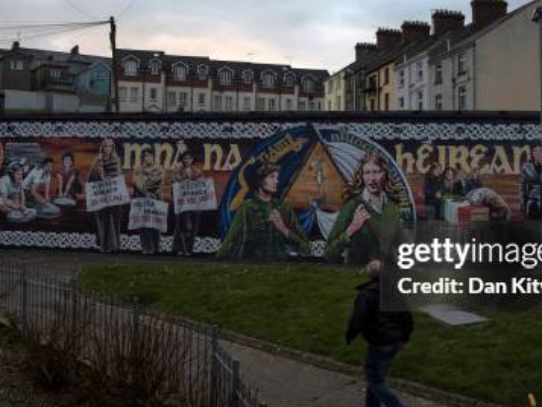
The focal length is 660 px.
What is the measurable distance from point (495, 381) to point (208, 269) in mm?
9120

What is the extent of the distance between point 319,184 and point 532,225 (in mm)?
5869

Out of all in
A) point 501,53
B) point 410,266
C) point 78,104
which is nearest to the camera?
point 410,266

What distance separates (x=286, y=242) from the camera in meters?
18.7

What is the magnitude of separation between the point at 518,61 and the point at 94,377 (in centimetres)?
4239

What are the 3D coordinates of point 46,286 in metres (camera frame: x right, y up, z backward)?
(-3.19, -1.17, -9.68)

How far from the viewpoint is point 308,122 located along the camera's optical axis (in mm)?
18864

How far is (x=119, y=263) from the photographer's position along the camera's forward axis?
18256 mm

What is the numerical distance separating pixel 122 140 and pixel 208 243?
4143mm

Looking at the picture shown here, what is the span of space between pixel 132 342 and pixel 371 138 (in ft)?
42.2

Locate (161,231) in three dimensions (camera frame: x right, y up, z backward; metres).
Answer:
(-3.21, -0.81, -19.80)

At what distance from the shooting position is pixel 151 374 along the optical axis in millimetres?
6593

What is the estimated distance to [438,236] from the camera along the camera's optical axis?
58.3 ft

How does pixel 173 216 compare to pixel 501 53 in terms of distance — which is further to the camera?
pixel 501 53

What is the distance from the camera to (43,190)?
2054cm

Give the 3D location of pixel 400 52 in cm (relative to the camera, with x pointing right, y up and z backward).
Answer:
(1157, 1353, -5847)

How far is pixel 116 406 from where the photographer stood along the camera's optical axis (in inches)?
270

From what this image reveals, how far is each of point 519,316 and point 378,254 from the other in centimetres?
783

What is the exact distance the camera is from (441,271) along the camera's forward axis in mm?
12529

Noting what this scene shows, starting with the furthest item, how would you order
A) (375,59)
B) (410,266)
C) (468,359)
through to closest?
(375,59), (410,266), (468,359)

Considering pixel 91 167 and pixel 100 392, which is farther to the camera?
pixel 91 167

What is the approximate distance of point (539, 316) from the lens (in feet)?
33.5

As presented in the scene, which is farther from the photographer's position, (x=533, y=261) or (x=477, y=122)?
(x=477, y=122)
